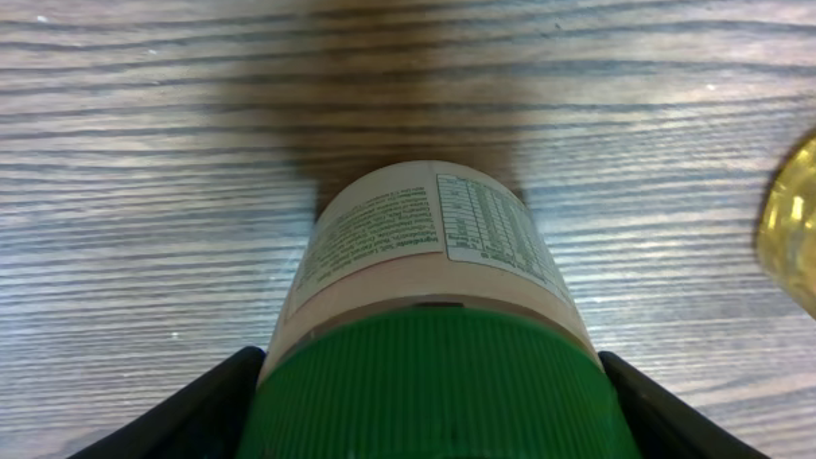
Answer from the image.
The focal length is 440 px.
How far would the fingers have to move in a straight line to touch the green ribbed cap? 3.7 centimeters
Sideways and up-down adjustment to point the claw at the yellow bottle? 10.5 centimeters to the right and 1.7 centimeters up
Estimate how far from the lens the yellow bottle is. 11.8 centimeters
